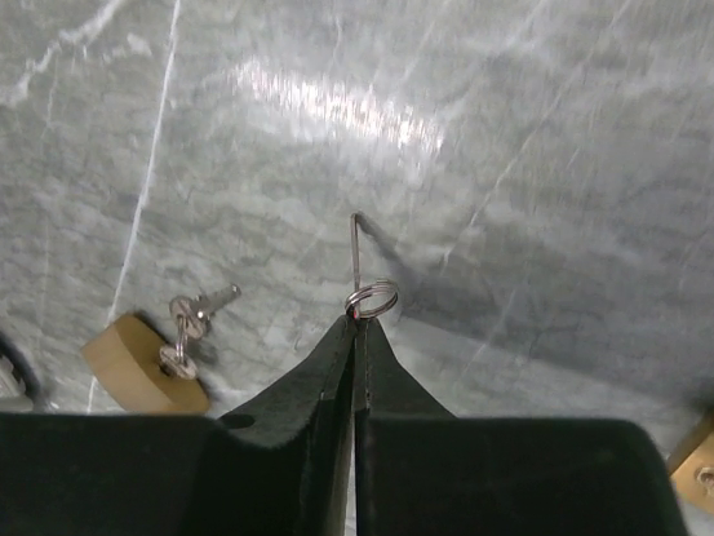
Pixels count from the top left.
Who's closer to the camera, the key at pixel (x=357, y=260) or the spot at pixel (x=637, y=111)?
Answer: the spot at pixel (x=637, y=111)
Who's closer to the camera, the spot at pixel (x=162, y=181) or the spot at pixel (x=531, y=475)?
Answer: the spot at pixel (x=531, y=475)
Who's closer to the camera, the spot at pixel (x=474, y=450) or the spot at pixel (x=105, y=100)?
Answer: the spot at pixel (x=474, y=450)
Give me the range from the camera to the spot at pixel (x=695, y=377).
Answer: 12.4cm
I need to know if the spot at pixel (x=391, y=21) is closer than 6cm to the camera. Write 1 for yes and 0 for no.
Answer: 0
